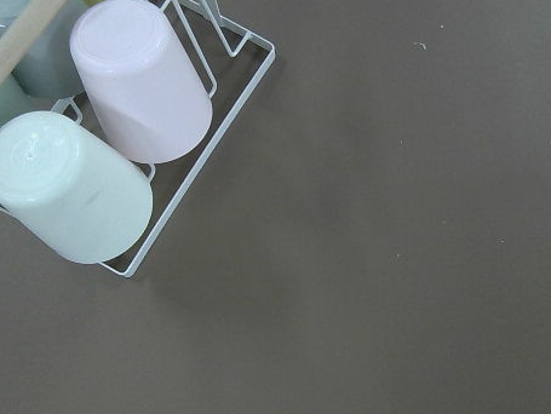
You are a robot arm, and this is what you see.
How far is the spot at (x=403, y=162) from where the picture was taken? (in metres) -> 0.462 metres
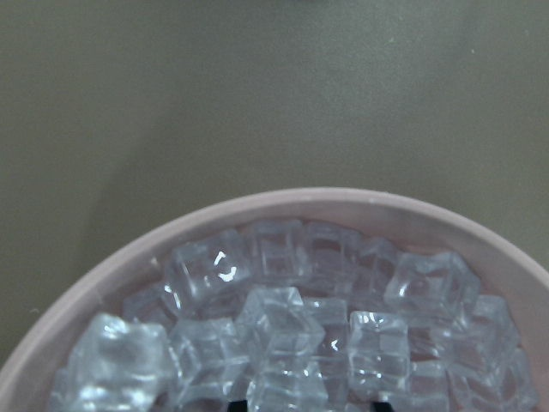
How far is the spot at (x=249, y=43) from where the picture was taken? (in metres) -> 0.208 metres
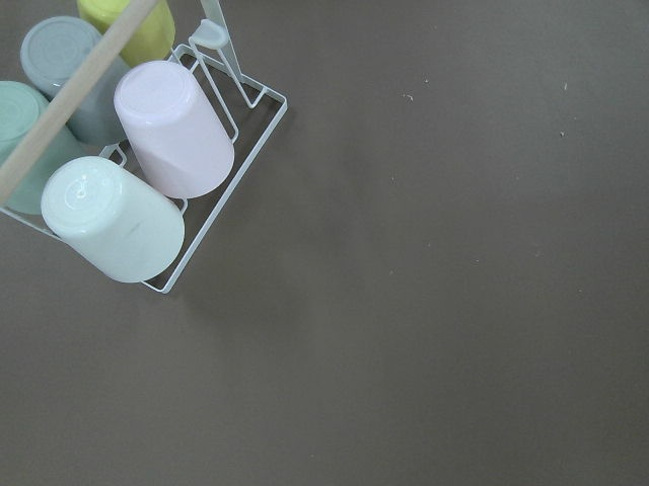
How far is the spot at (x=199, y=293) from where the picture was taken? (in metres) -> 0.445 metres
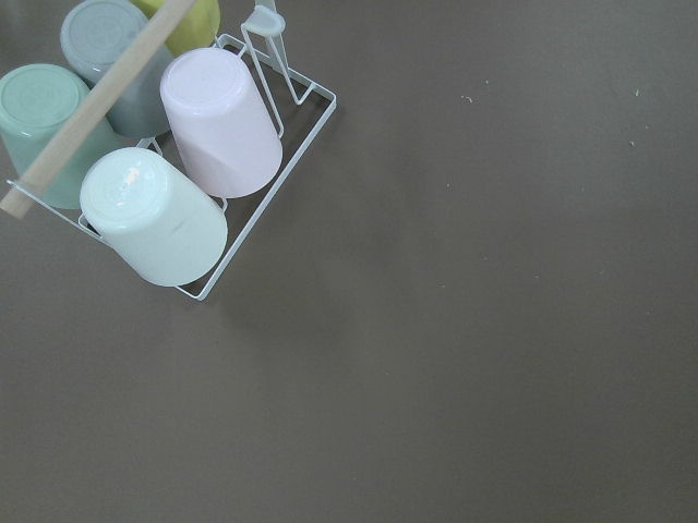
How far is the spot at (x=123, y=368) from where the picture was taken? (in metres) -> 0.433 metres
